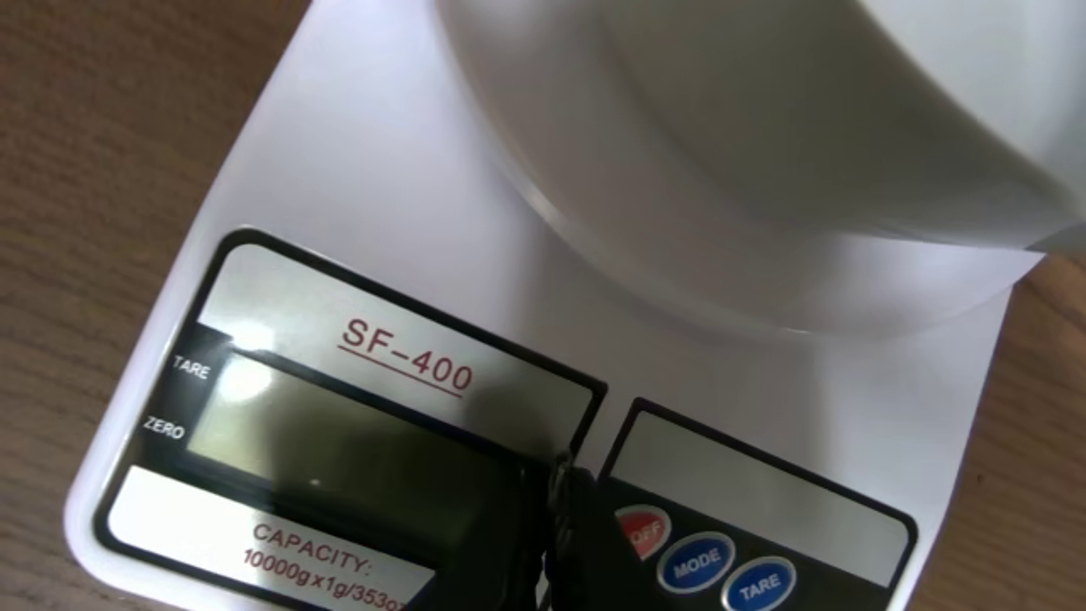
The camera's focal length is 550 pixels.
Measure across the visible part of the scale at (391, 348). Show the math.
True span ~ 15.0 cm
Edges: (192, 227), (924, 560)
Span in the image = sqrt((924 - 192)**2 + (560 - 227)**2) = 804 px
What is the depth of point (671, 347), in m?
0.101
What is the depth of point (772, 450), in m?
0.105
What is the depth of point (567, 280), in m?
0.097
